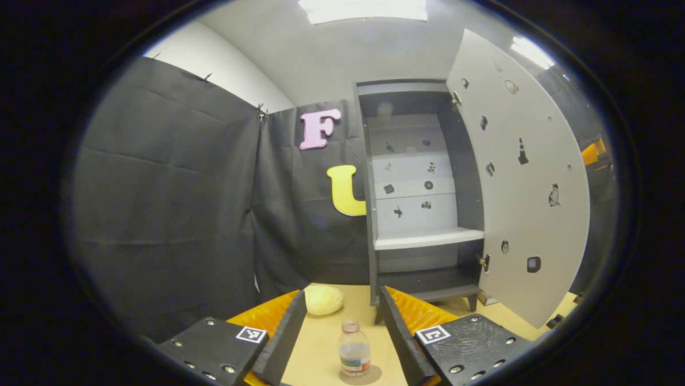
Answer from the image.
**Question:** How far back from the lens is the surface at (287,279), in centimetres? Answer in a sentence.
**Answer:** The surface at (287,279) sits about 102.1 cm away.

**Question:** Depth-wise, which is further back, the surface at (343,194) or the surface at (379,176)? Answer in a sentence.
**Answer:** I think the surface at (343,194).

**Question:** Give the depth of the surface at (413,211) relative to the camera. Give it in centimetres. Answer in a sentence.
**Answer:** That's 76.5 cm.

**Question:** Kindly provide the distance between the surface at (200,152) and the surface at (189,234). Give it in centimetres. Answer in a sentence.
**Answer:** They're about 49.5 cm apart.

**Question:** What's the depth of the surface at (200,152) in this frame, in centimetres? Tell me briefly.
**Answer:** Around 75.0 cm.

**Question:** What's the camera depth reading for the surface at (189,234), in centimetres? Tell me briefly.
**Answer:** Depth: 62.2 cm.

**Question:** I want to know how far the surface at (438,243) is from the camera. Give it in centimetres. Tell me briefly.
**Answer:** Somewhere near 45.8 cm.

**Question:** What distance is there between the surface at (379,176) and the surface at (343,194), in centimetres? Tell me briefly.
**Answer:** Approximately 25.7 cm.

